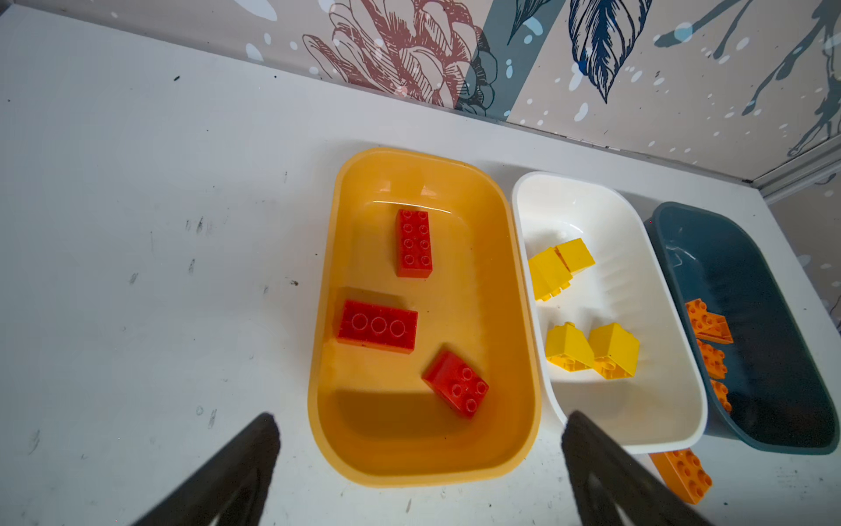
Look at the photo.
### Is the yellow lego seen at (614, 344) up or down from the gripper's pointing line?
Down.

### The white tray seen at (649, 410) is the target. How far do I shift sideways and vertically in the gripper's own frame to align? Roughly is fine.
9in to the right and 7in down.

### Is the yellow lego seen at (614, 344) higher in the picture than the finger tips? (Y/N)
Y.

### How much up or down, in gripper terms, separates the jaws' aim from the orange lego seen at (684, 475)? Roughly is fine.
8in down.

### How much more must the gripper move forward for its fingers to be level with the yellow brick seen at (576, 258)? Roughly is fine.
9in.

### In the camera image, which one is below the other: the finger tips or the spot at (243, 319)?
The finger tips.

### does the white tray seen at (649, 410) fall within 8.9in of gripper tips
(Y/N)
N.

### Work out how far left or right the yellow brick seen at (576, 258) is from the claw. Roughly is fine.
7in to the right.

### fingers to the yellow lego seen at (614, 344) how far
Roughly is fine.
11in.

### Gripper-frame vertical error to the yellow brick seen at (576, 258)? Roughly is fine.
2in down.

